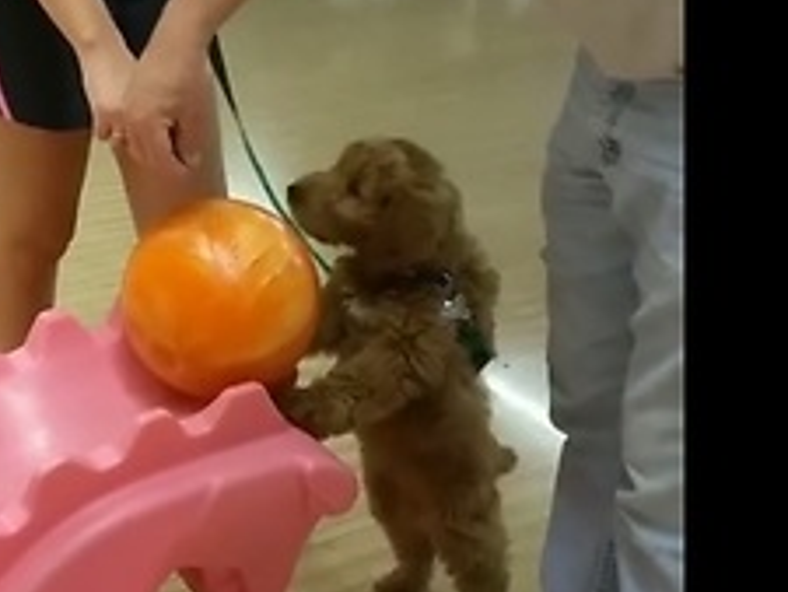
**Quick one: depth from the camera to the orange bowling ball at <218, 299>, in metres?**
2.91

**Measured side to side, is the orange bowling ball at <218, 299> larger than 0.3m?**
no

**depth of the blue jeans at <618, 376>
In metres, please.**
2.84

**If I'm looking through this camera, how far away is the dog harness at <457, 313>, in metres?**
3.09

